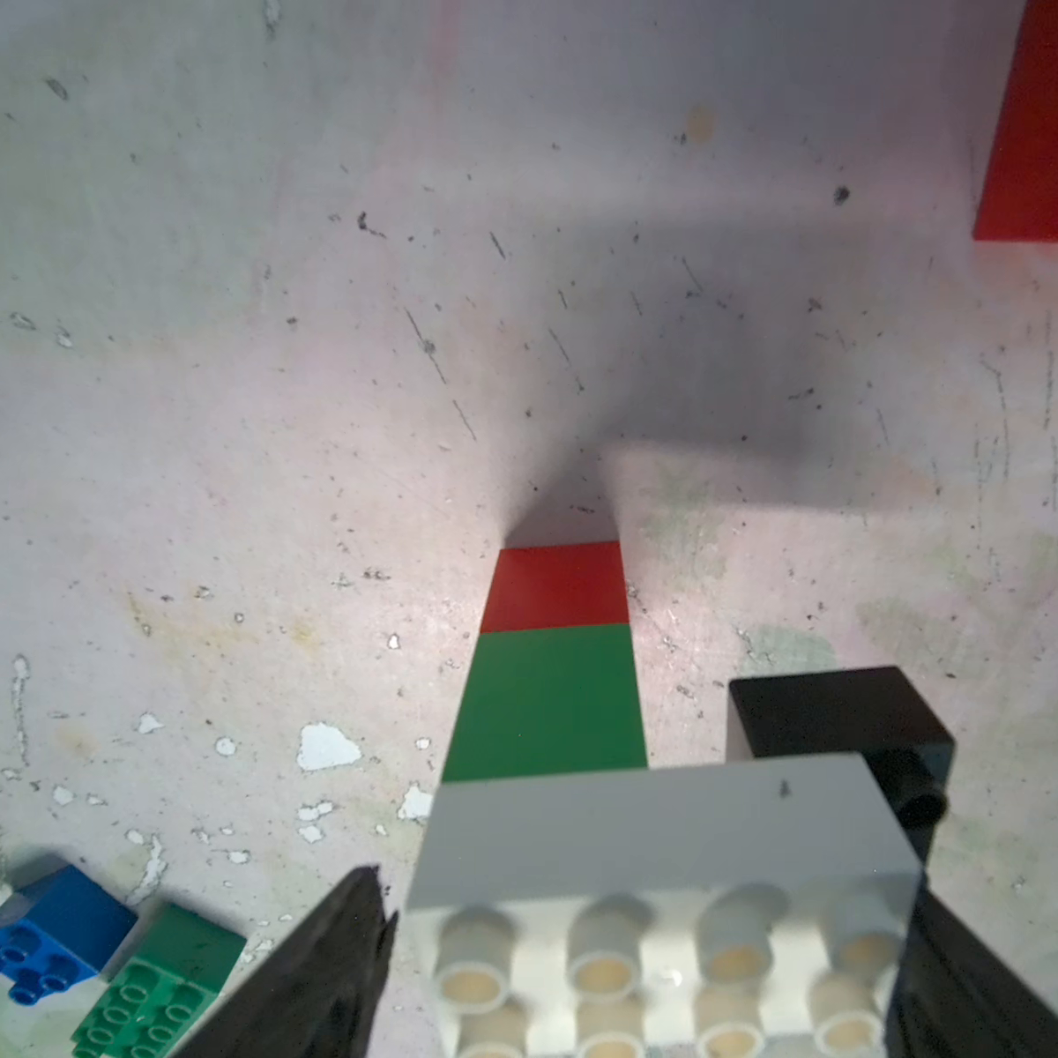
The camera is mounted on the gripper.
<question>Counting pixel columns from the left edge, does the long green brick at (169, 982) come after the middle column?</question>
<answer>no</answer>
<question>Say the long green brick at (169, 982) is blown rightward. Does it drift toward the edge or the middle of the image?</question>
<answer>the middle</answer>
